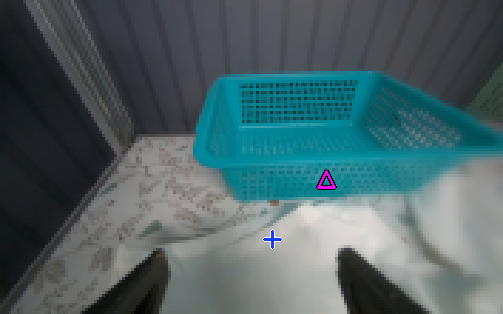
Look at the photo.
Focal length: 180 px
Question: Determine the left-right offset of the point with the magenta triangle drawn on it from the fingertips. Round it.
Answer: 0.10 m to the right.

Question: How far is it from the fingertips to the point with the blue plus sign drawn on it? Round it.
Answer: Approximately 0.14 m.

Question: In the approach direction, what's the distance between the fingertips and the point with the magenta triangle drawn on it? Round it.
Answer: Approximately 0.13 m.

